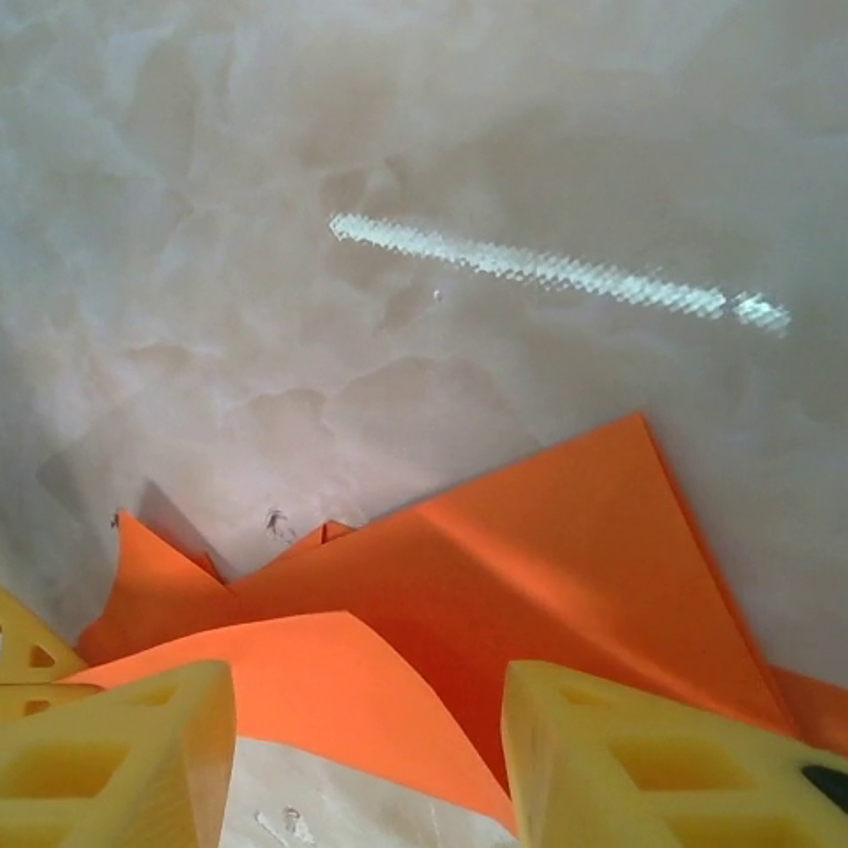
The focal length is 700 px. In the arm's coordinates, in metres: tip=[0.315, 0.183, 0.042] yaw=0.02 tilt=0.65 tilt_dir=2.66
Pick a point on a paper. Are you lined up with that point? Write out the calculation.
Paper: pixel (543, 566)
Spot straight below the gripper: (475, 611)
Error right in the picture: about 0.012 m
Error up in the picture: about 0.011 m
Picture right, in the arm's axes = (cos(yaw), sin(yaw)) = (cos(0.02), sin(0.02)) = (1.000, 0.020)
Picture up, in the arm's axes = (-sin(yaw), cos(yaw)) = (-0.020, 1.000)
Move = error right * picture right + error up * picture up = 0.012 * (1.000, 0.020) + 0.011 * (-0.020, 1.000) = (0.012, 0.011) m
New position = tip + move = (0.315, 0.183) + (0.012, 0.011) = (0.327, 0.194) m
Distance to move = sqrt(0.012^2 + 0.011^2) = 0.016 m
Lined up (within 0.02 m)? 0.016 < 0.02, so yes
